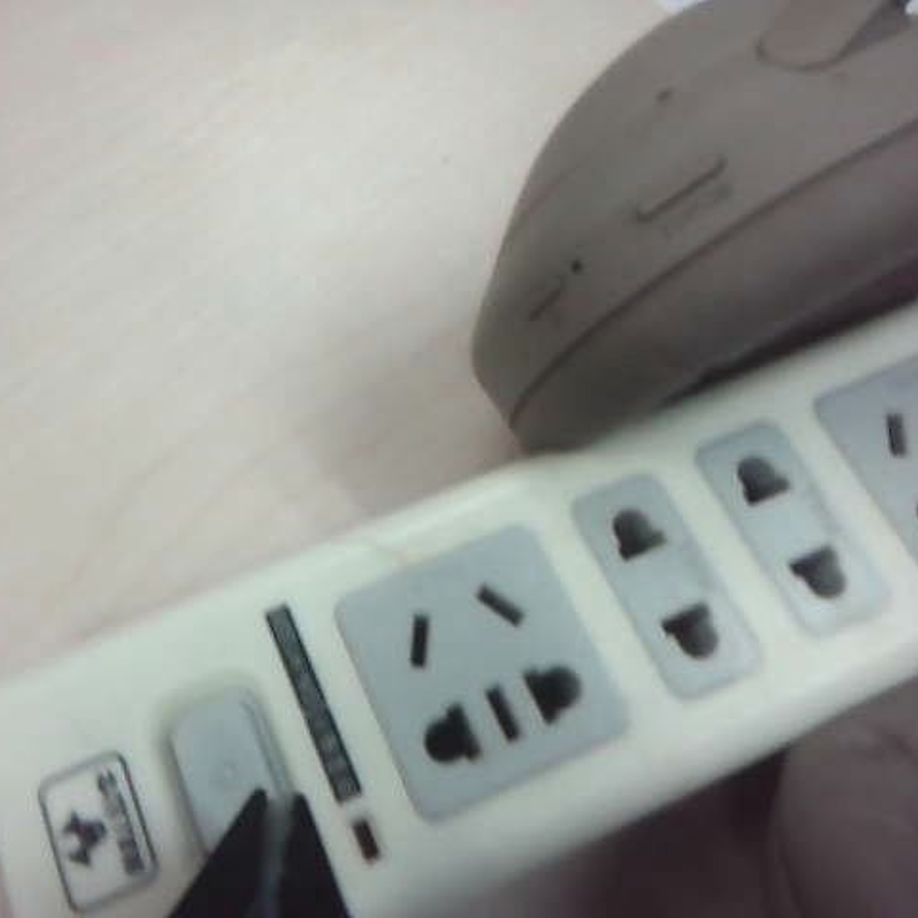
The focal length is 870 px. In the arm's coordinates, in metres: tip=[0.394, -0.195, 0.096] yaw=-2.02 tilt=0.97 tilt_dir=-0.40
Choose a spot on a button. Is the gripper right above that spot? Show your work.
Button: at (224, 750)
Where the gripper would land: (330, 841)
Offset right in the image ≈ -0.011 m
Offset up in the image ≈ 0.009 m
Image right, in the arm's axes = (cos(yaw), sin(yaw)) = (cos(-2.02), sin(-2.02)) = (-0.434, -0.901)
Image up, in the arm's axes = (-sin(yaw), cos(yaw)) = (0.901, -0.434)
Move = offset right × image right + offset up × image up = -0.011 × (-0.434, -0.901) + 0.009 × (0.901, -0.434) = (0.013, 0.006) m
Target = tip + move = (0.394, -0.195) + (0.013, 0.006) = (0.407, -0.189) m
Distance to move = √(0.013² + 0.006²) = 0.014 m
Lined up (within 0.02 m)? 0.014 < 0.02, so yes
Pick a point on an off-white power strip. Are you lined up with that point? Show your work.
Off-white power strip: at (509, 668)
Where the gripper would land: (330, 841)
Offset right in the image ≈ 0.029 m
Offset up in the image ≈ 0.022 m
Image right, in the arm's axes = (cos(yaw), sin(yaw)) = (cos(-2.02), sin(-2.02)) = (-0.434, -0.901)
Image up, in the arm's axes = (-sin(yaw), cos(yaw)) = (0.901, -0.434)
Move = offset right × image right + offset up × image up = 0.029 × (-0.434, -0.901) + 0.022 × (0.901, -0.434) = (0.007, -0.036) m
Target = tip + move = (0.394, -0.195) + (0.007, -0.036) = (0.401, -0.231) m
Distance to move = √(0.007² + (-0.036)²) = 0.037 m
Lined up (within 0.02 m)? 0.037 ≥ 0.02, so no
